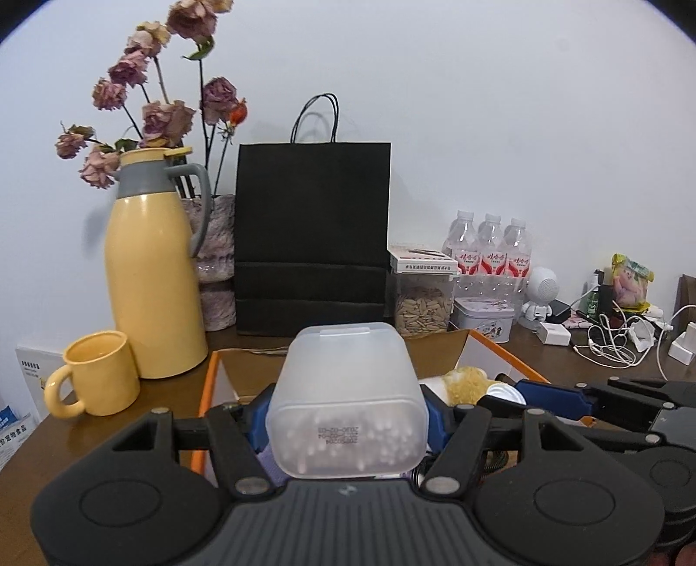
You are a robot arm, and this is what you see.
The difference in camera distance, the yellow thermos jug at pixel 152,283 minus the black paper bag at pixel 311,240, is -14.8 cm.
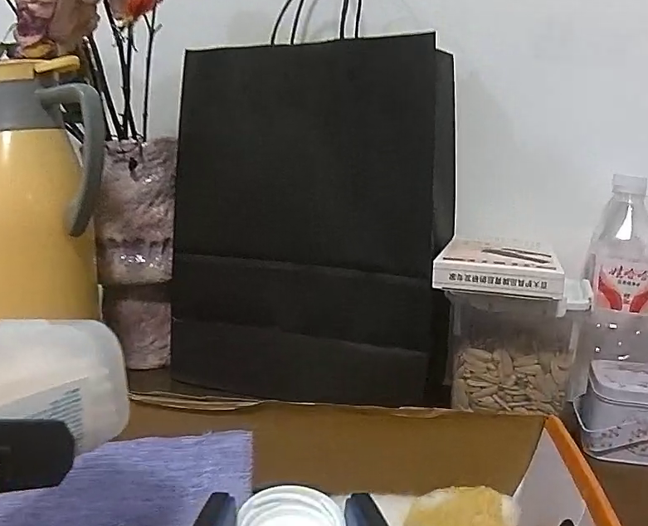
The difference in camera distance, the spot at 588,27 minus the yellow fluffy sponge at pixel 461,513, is 27.0 cm.
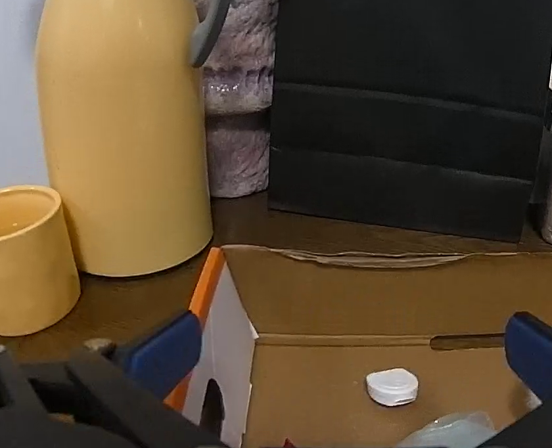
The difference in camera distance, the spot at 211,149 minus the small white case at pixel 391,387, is 23.8 cm.
